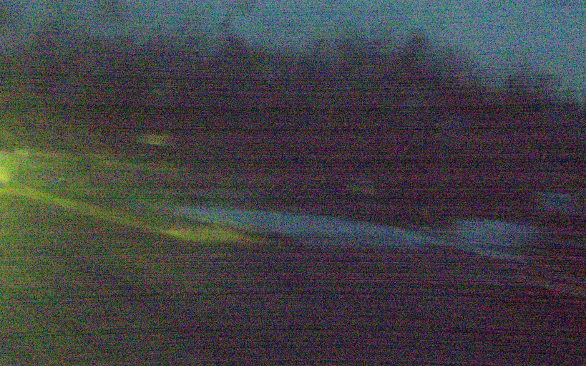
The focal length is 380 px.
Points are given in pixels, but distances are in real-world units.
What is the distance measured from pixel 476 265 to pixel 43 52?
1097cm

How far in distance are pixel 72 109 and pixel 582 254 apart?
37.5 feet

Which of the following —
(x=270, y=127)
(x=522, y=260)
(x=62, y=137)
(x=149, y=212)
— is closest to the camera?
(x=522, y=260)

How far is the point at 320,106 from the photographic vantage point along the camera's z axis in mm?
15768

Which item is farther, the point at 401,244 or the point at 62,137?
the point at 62,137

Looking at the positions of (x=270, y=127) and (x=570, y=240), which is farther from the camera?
(x=270, y=127)

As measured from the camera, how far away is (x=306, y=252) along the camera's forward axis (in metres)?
7.70

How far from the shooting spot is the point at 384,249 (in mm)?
8866

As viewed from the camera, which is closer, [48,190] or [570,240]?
[570,240]

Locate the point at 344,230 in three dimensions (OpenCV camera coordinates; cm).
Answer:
(142, 126, 1036)

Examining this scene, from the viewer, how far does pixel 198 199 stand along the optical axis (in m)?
12.9

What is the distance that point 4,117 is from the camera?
41.7 metres

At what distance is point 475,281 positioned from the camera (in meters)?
6.45

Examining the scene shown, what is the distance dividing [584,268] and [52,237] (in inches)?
306

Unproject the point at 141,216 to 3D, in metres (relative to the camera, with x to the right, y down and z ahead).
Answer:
(-3.11, 0.66, 7.92)

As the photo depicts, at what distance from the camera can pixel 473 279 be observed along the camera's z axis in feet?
21.4

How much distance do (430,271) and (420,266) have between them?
365mm

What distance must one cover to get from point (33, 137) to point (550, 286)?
12.4 m

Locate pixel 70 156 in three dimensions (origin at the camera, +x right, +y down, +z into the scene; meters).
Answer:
(-5.56, -0.64, 9.71)

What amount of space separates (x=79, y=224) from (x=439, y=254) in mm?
7626

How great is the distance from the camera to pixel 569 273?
4570mm

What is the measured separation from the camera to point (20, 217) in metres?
7.60

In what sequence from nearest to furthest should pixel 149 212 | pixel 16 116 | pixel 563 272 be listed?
pixel 563 272 → pixel 149 212 → pixel 16 116
